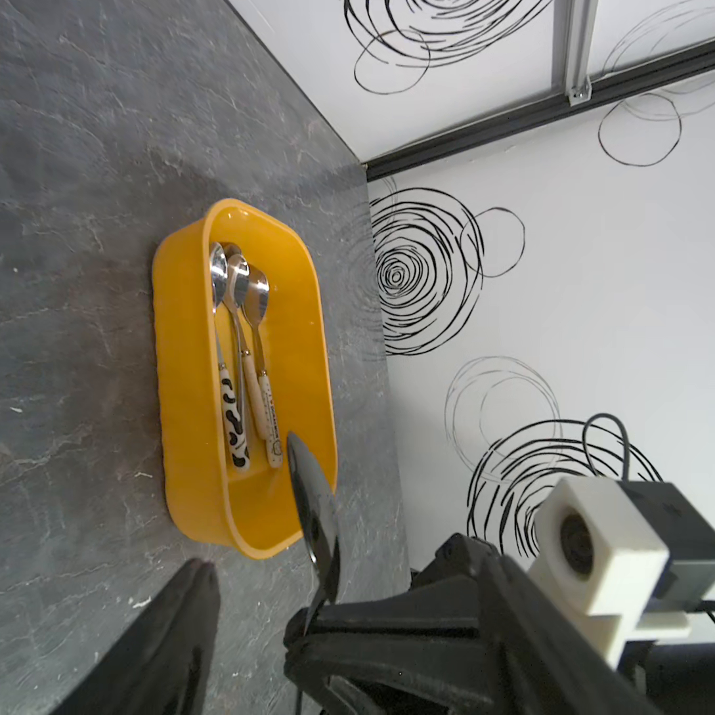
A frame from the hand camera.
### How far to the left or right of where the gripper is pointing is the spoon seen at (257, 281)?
8.6 cm left

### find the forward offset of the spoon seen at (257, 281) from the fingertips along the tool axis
33.1 cm

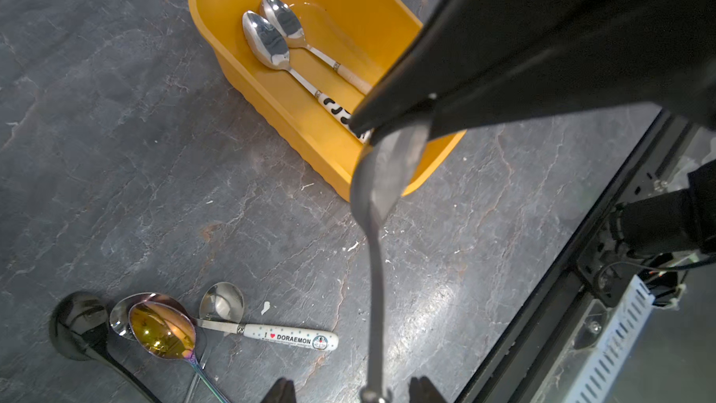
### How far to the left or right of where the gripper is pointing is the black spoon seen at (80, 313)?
21.0 cm left

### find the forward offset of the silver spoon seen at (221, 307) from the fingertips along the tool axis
11.0 cm

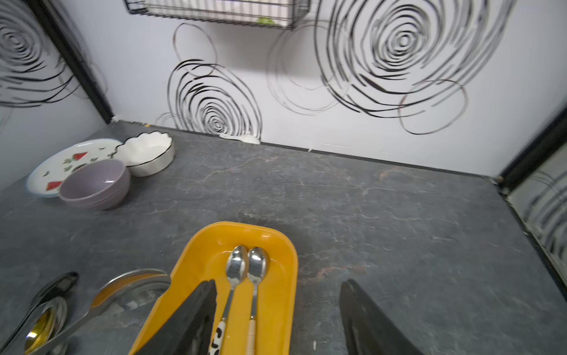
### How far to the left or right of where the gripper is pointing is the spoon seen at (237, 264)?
6.6 cm left

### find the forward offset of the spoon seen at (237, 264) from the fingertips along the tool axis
15.9 cm

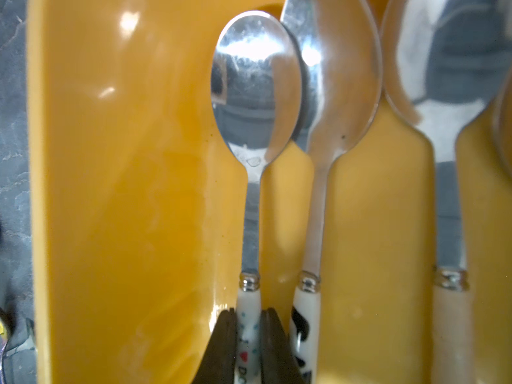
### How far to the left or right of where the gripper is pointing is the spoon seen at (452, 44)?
5.4 cm right

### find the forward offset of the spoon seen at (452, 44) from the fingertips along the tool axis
0.7 cm

